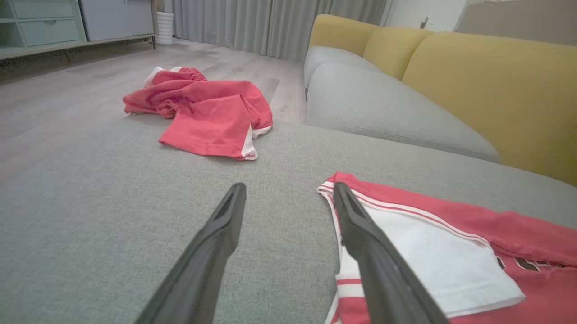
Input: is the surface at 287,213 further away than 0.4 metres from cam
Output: no
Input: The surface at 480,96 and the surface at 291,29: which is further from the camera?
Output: surface at 291,29
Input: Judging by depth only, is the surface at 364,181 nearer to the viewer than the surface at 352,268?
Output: no
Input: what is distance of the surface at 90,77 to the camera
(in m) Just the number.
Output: 1.456
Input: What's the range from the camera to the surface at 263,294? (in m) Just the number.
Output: 0.170
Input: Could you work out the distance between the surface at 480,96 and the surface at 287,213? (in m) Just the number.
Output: 1.021
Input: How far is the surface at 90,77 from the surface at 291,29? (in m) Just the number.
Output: 2.701
